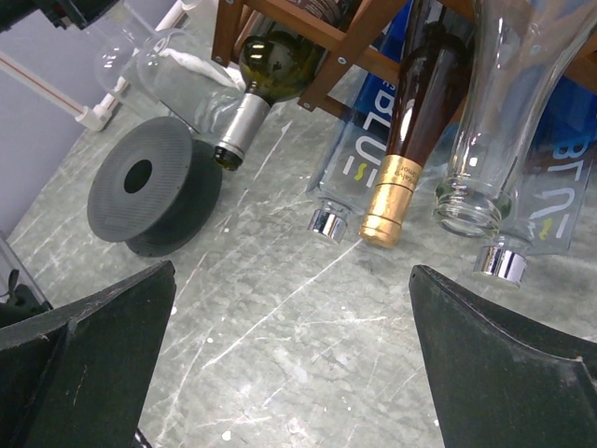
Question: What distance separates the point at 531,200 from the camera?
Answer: roughly 33.7 cm

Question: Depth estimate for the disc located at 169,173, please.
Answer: roughly 54.1 cm

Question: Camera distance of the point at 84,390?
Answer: roughly 9.1 cm

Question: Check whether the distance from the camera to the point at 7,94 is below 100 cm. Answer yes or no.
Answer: yes

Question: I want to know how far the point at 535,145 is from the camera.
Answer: roughly 35.0 cm

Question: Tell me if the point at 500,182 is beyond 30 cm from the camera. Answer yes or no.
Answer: no

